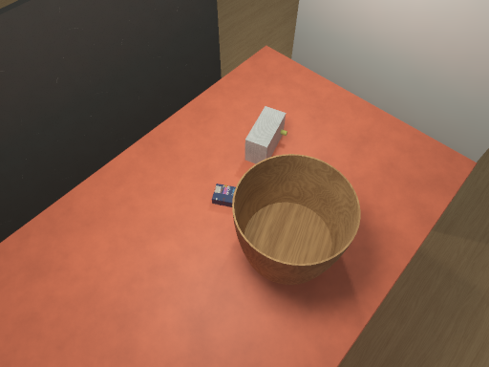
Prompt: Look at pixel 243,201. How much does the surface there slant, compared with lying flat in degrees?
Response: 84

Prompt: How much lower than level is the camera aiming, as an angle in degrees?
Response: 57

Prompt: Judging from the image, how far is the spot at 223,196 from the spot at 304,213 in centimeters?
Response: 19.9

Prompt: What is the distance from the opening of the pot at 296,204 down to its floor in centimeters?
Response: 16.2

